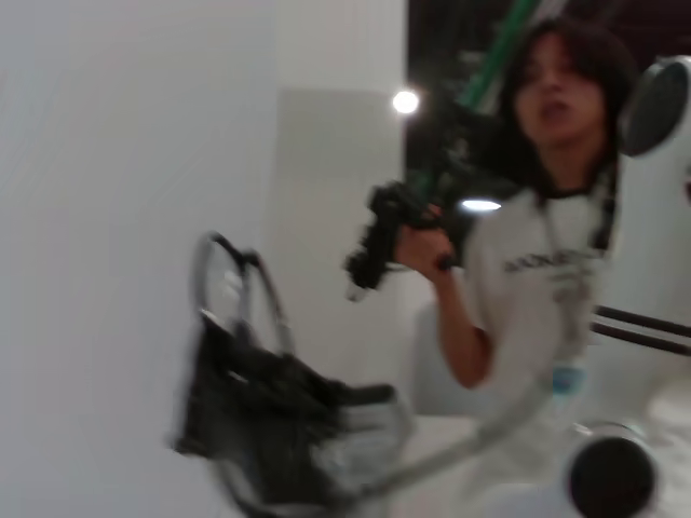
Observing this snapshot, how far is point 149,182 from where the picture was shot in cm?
80.6

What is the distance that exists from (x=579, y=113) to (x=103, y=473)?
34.07 inches

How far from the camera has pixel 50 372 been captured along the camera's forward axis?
0.715m

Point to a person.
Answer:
[539, 248]

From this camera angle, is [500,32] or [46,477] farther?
[500,32]

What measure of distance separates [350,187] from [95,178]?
110.7 cm

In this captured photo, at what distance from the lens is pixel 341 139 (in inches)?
74.56

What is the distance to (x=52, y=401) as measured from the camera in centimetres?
70.6

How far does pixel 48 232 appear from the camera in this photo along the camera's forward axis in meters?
0.765

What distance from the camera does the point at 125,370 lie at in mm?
727

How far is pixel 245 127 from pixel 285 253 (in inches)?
36.76

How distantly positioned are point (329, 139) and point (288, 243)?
33.9 centimetres

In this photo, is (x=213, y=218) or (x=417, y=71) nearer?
(x=213, y=218)

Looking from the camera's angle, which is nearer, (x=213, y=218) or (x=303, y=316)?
(x=213, y=218)

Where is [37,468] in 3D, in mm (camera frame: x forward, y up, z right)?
(683, -213, -309)

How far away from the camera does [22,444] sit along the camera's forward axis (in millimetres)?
688

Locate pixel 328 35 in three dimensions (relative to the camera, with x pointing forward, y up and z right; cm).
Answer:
(199.9, 68.8, -2.8)

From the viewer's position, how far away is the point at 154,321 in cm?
75.0
